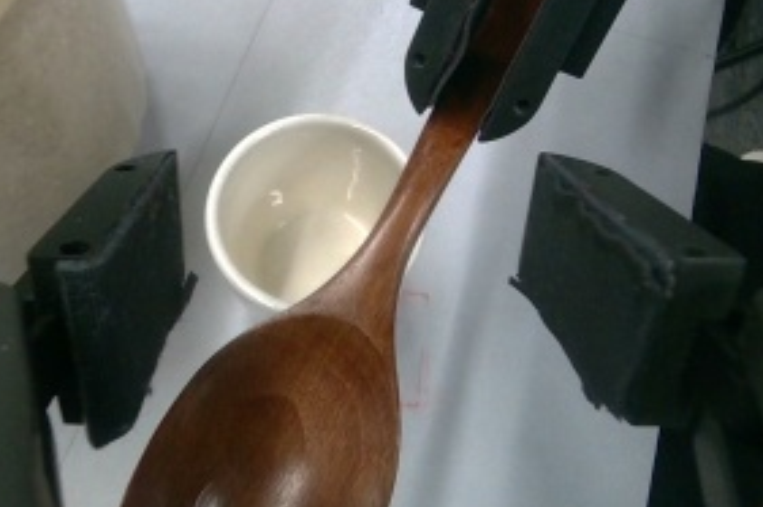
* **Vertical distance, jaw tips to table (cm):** 12
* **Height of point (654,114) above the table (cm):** 0
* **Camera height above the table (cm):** 23
